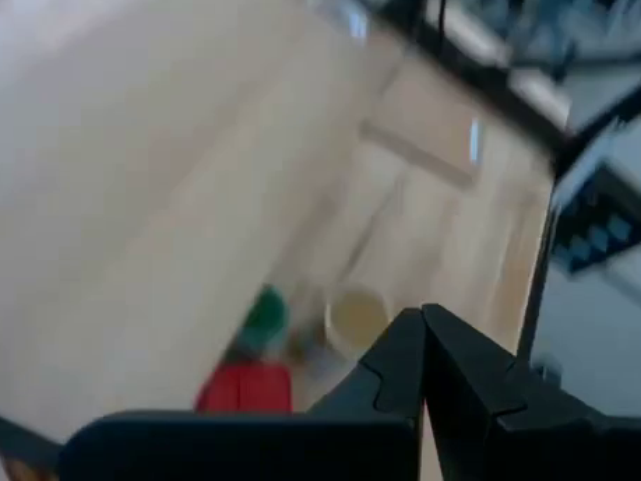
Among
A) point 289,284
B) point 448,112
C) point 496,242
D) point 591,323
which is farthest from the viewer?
point 591,323

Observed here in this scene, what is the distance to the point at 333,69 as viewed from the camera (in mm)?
573

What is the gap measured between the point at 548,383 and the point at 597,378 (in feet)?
5.956

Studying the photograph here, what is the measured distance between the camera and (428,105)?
2.175 ft

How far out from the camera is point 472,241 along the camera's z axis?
580 mm

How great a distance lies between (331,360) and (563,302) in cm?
150.5

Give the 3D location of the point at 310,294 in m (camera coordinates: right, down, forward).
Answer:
(-0.009, 0.055, 0.465)

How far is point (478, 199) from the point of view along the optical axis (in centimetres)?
61.9

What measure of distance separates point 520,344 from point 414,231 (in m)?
0.194

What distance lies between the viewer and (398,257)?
1.723 ft

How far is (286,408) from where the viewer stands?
32.9 cm

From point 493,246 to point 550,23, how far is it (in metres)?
2.155

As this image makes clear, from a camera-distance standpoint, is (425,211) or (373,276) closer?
(373,276)

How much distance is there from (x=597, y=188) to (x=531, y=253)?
215mm

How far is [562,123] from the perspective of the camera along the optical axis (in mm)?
772

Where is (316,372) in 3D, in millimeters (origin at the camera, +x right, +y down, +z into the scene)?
(-3, 126, 432)

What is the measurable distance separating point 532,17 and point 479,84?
6.068 ft

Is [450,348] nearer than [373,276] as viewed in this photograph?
Yes

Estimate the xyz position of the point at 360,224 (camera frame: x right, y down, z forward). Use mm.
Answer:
(48, -18, 524)

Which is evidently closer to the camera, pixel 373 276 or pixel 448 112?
pixel 373 276

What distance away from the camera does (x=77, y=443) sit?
0.037 m

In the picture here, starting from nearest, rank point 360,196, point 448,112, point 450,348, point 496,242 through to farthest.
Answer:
point 450,348 < point 360,196 < point 496,242 < point 448,112

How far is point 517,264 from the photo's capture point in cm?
59.2
